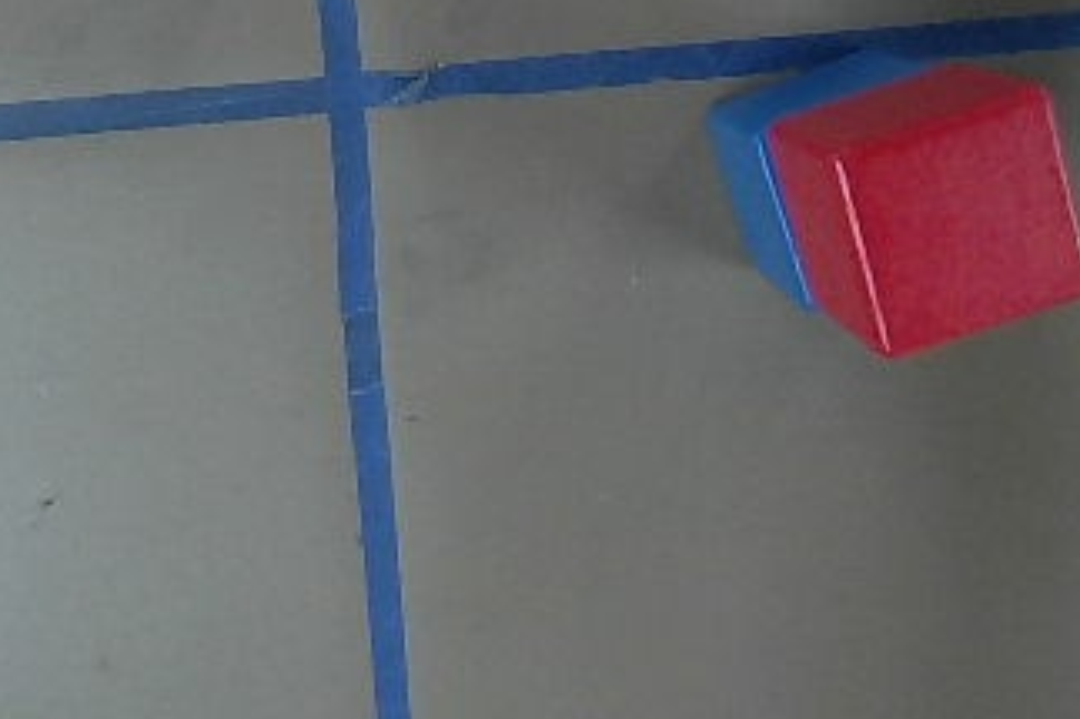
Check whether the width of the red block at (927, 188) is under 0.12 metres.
Yes

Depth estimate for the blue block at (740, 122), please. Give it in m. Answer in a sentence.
By my estimate, the blue block at (740, 122) is 0.398 metres from the camera.

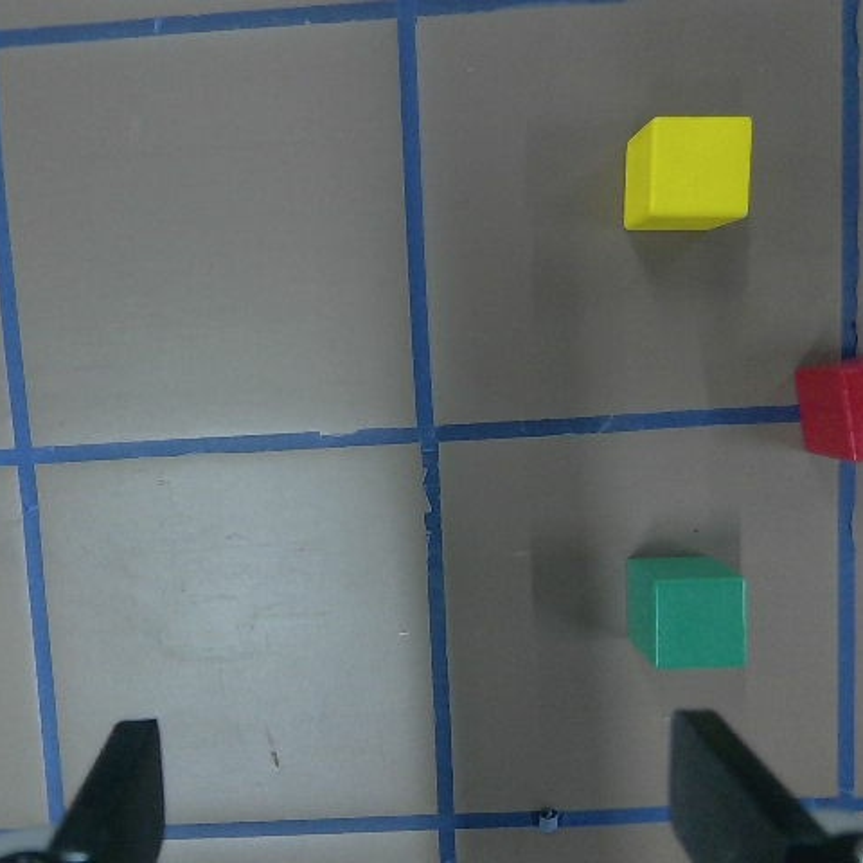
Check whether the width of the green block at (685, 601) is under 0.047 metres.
No

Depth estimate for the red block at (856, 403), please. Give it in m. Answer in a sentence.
By my estimate, the red block at (856, 403) is 0.428 metres from the camera.

